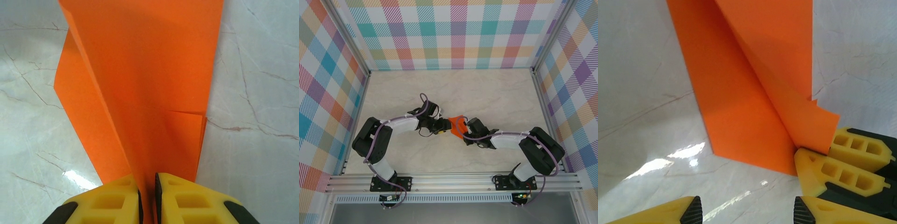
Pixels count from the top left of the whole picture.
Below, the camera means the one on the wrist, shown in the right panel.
Q1. quick check: the surface at column 804, row 86 or the paper @ column 749, row 92 closer to cam?
A1. the paper @ column 749, row 92

Q2. How far does the surface at column 831, row 152 lie from the point of view of this shot?
A2. 0.175 m

Q3. Could you estimate how far the surface at column 723, row 103 is from the camera?
A3. 0.126 m

Q4. Please report the distance between the lens and the surface at column 639, row 27.
A4. 0.090 m

Q5. does the surface at column 621, row 147 sit further than 0.15 m away from the lens
A5. no

